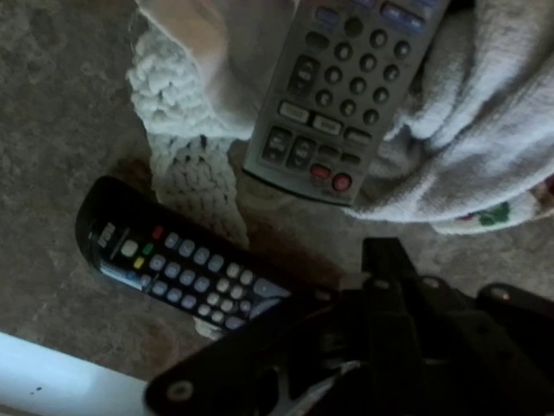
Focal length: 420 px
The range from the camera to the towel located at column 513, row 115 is 6in.
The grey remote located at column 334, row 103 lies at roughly 6in from the camera.
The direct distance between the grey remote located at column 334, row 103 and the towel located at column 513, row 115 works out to 3in.
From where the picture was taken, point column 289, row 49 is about 6in away.
